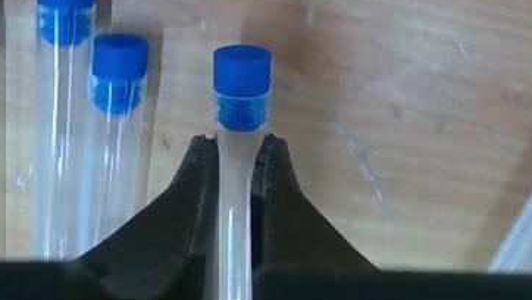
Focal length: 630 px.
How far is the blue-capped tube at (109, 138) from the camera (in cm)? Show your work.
Physical span ≈ 1.3 cm
Edges: (88, 138), (141, 139)
Span in the image = √((141 - 88)² + (139 - 138)²) = 53 px
Distance = focal length × physical span / span in the image = 630 × 1.3 / 53 = 15.5 cm
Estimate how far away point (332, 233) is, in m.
0.090
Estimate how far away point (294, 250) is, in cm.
8.2
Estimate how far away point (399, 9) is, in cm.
15.0
